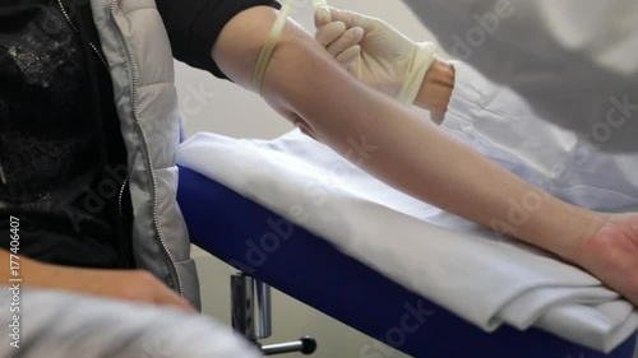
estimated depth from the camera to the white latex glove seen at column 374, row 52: 48.2 in
